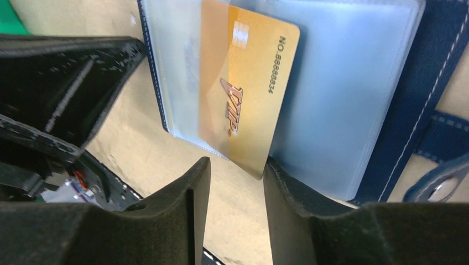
Operator: What distance lies between the card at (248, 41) and the tips of the gripper?
Robot: Distance from the fingertips to the card: 73 mm.
